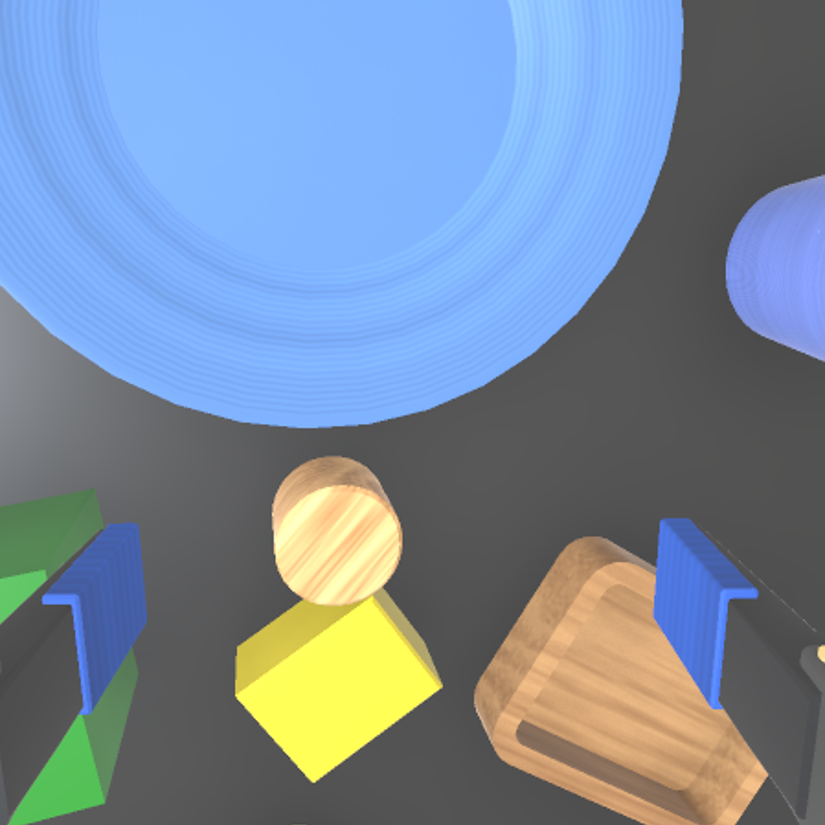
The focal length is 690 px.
[request] if the hand moves 1 inch straight ahead, does it still fall short of the block at <333, 678>
(Y/N)
[reply] Y
[request] Am I, at my fingertips, closer than 3 inches to the tray at <614, 702>? (Y/N)
[reply] N
[request] How far to go forward till I'm level with the plate at <287, 101> in inches? Round it. Leave out the unit.
[reply] 3
[request] Please report the distance between the lens and the cylinder at <335, 531>. (Unit: inches) Round it. Leave out the unit.
[reply] 7
[request] Horizontally speaking, is the block at <333, 678> right of the tool tip? (Y/N)
[reply] N
[request] The distance from the gripper fingertips to the spot at <248, 813> is what in inches? Round it. Leave out the unit.
[reply] 6
[request] Distance and direction, both horizontal and vertical, from the gripper's aim to the plate at <287, 101> in inches? Round it. Leave out the unit. Use signs: + is right and up.
[reply] [-1, 4]
